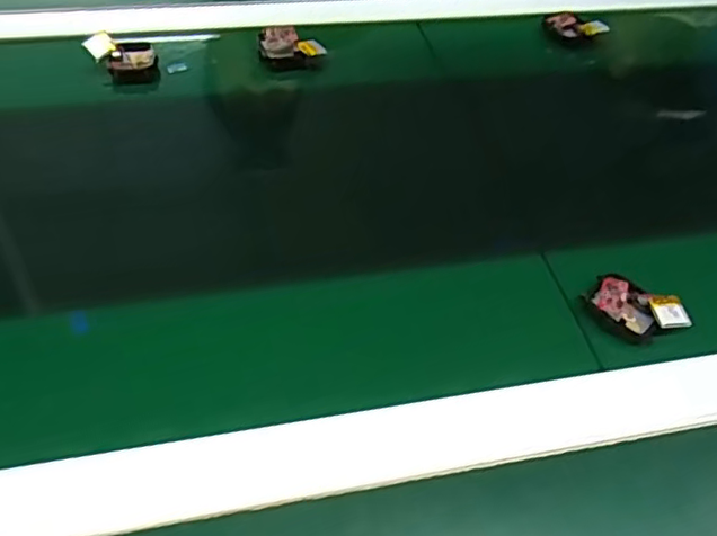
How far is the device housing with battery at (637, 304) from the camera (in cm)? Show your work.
Edge pixels: (589, 290), (689, 327)
Real span ≈ 6.5 cm
Span in the image = √((689 - 589)² + (327 - 290)²) = 107 px
Focal length ≈ 670 px
Depth = focal length × real span / span in the image = 670 × 6.5 / 107 = 40.7 cm
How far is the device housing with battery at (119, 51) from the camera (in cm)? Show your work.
Edge pixels: (82, 45), (156, 63)
Real span ≈ 6.2 cm
Span in the image = √((156 - 82)² + (63 - 45)²) = 76 px
Depth = focal length × real span / span in the image = 670 × 6.2 / 76 = 54.7 cm
